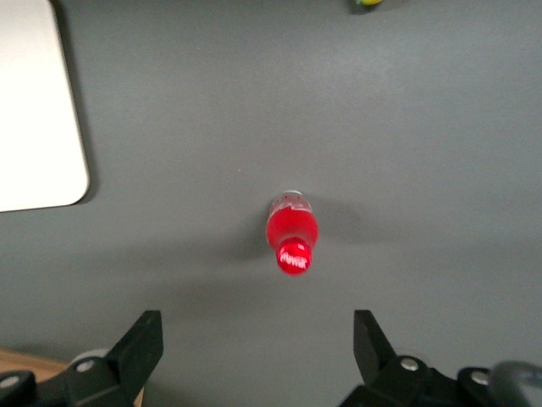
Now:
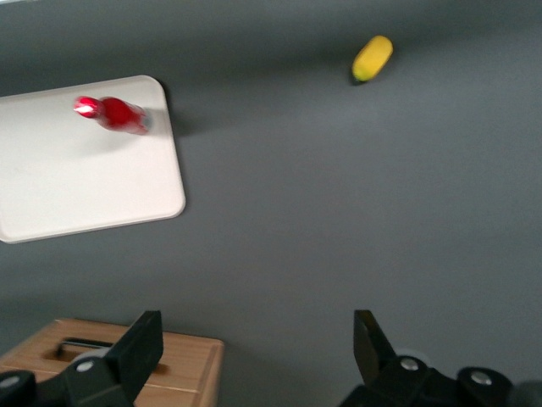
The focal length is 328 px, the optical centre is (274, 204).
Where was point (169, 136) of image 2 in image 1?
[66, 83]
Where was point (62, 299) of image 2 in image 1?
out of view
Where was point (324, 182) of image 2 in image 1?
[301, 166]
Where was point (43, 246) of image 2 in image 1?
out of view
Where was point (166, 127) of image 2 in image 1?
[60, 68]
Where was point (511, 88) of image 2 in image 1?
out of view
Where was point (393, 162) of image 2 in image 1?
[411, 140]
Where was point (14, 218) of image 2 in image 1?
out of view
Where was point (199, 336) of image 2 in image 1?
hidden
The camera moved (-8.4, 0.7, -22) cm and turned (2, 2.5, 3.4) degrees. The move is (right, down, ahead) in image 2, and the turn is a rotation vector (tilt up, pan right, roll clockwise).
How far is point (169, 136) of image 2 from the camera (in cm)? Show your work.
In image 1: (66, 83)
Lens distortion: small
Corrected for the turn = (66, 83) rotated by (-2, -2.5, -3.4) degrees = (41, 106)
Shift in x = 41 − 169 = -128 px
Pixels from centre = 41 − 274 = -233 px
Depth = (focal length × move right − pixels from centre × move ahead) / shift = (328 × (-8.4) − (-233) × (-22)) / (-128) = (-2755.2 − 5126) / (-128) = -7881.2 / (-128) = 61.6 cm
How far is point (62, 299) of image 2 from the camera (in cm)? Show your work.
In image 1: out of view, so can't triangulate
Depth by eye ≈ 64.2 cm
